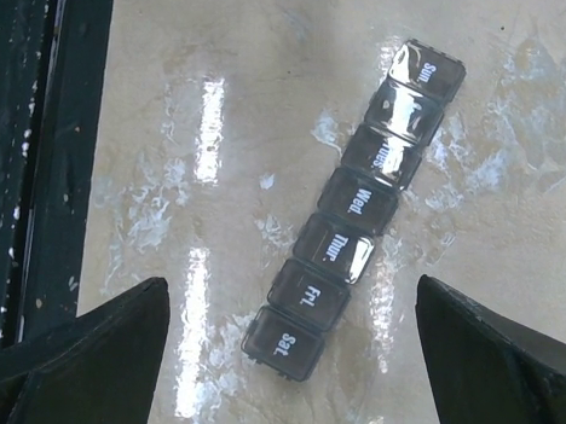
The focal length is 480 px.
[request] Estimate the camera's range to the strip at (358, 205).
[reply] 256mm.
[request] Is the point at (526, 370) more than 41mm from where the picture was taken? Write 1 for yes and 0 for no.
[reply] 1
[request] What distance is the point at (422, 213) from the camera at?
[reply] 276mm.
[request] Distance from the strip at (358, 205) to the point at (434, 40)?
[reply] 123mm.
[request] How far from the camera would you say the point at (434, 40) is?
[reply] 296mm.
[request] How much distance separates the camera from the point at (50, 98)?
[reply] 304mm.
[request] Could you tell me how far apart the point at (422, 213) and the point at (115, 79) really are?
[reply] 207mm.
